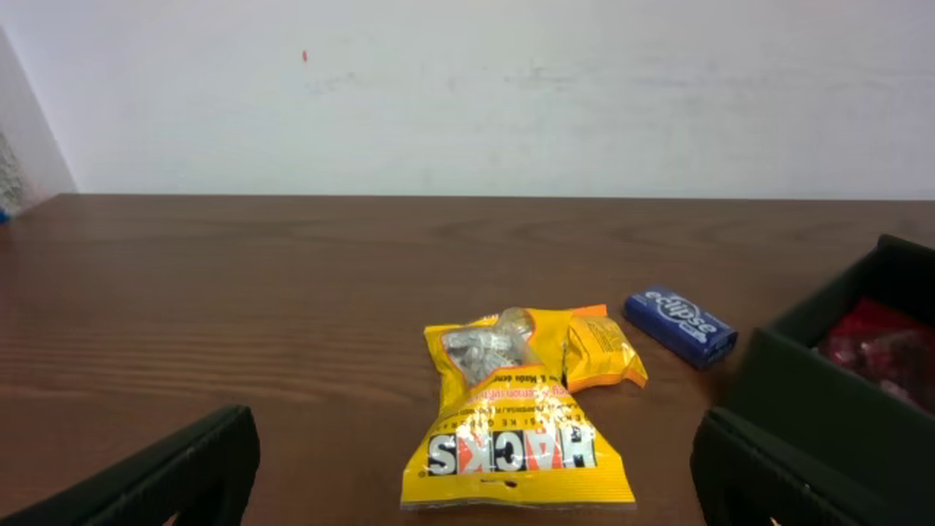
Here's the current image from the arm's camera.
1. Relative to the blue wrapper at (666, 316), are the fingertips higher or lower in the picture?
lower
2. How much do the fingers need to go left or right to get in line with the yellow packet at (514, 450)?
right: 2 centimetres
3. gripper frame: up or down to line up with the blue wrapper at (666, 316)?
down
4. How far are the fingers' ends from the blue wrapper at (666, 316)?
30 centimetres
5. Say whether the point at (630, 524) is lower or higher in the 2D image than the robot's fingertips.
lower
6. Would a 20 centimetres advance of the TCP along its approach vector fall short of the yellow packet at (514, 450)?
no
